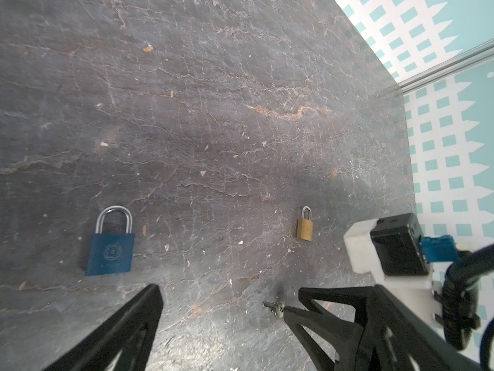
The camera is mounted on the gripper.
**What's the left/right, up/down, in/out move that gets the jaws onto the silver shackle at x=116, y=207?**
105 mm to the left, 3 mm up, 65 mm forward

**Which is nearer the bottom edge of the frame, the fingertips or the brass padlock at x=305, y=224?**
the fingertips

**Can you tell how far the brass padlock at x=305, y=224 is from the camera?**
265 mm

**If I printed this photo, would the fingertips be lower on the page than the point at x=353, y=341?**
no

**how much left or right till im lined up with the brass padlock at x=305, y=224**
57 mm to the right

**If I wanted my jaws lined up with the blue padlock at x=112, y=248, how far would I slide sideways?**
100 mm to the left

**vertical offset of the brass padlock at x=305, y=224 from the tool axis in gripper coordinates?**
80 mm down

